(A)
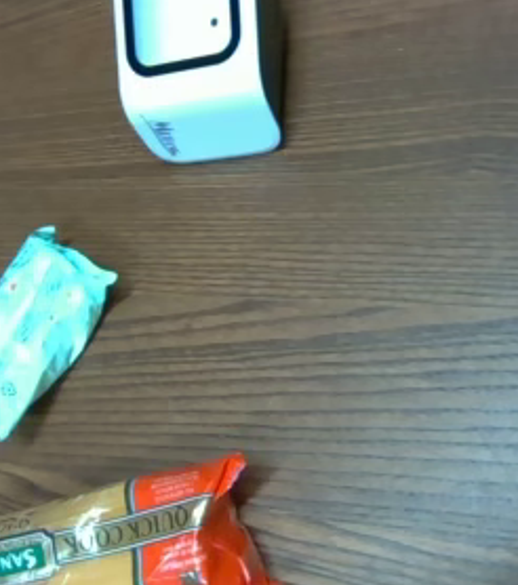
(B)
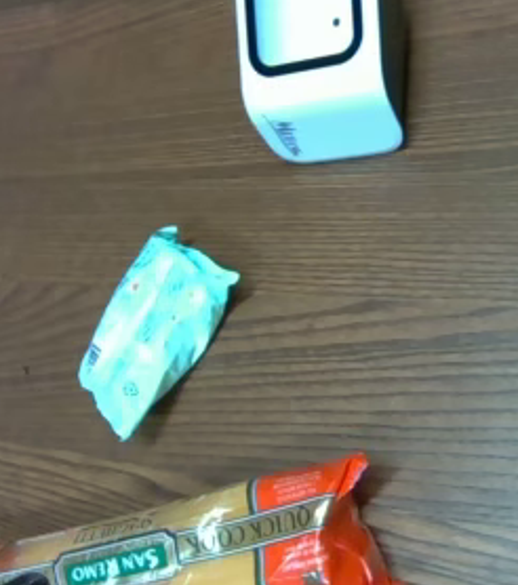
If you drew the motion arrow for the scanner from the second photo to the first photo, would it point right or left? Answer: Left.
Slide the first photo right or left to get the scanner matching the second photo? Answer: Right.
